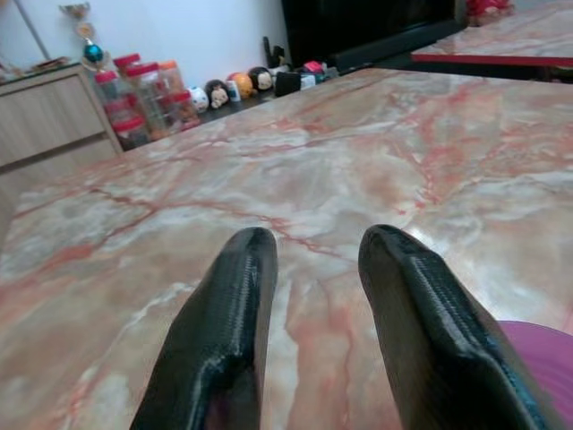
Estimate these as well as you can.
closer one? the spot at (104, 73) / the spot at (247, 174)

the spot at (247, 174)

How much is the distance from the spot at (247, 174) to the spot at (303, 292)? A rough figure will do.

271 millimetres

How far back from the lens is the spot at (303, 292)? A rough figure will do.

305 millimetres

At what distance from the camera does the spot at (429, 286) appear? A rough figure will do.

66 millimetres

